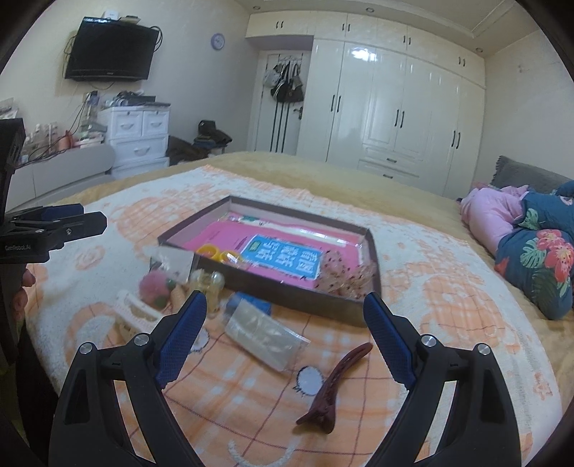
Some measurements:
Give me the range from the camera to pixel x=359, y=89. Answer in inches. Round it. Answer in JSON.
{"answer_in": 83}
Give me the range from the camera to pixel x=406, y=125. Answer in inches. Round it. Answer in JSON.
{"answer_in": 83}
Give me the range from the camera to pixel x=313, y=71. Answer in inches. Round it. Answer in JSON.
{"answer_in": 86}
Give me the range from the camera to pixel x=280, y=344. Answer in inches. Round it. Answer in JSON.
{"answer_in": 7}
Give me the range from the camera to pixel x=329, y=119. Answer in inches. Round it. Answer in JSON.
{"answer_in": 94}
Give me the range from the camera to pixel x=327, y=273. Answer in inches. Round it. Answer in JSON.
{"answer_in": 11}
